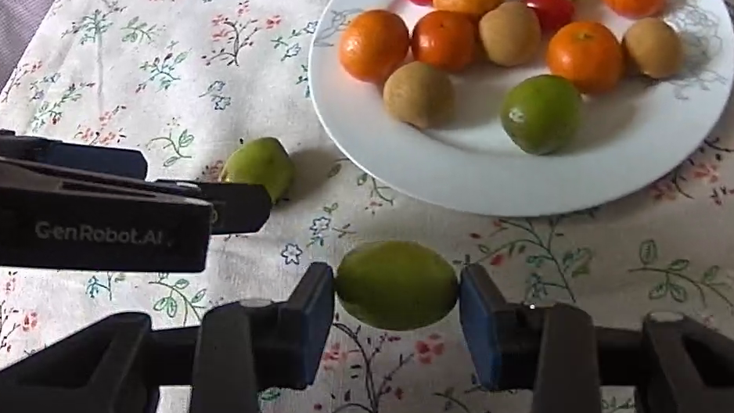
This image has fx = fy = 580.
False or true: the brown fruit at x=508, y=29 is not larger than the white plate at x=638, y=131 in real life?
True.
If the wrist turned the camera away from the white plate at x=638, y=131, would it be turning left or right?
Left.
Which half of the photo could be discarded by mistake without losing the part of the white plate at x=638, y=131, left or right?
Left.
Suppose a robot drags the brown fruit at x=508, y=29 a little to the right. Relative to the image, is that away from the centre or toward the centre?
Away from the centre.
